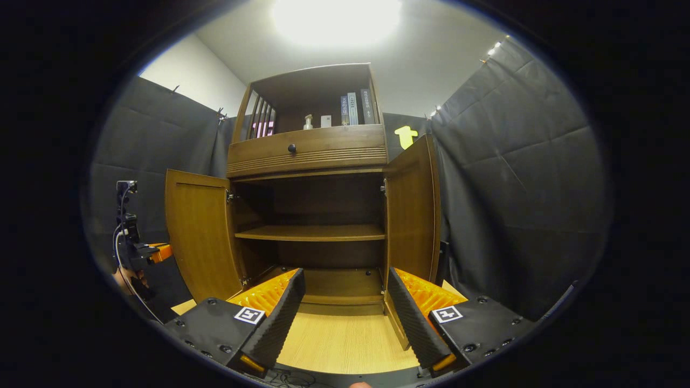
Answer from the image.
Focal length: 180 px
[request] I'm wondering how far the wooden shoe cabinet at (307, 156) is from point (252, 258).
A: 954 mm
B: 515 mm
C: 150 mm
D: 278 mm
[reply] B
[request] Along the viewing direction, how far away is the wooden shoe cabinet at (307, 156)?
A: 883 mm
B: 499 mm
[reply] B
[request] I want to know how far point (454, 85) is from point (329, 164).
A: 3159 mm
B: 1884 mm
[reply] B
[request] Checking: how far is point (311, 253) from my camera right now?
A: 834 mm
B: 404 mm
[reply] A
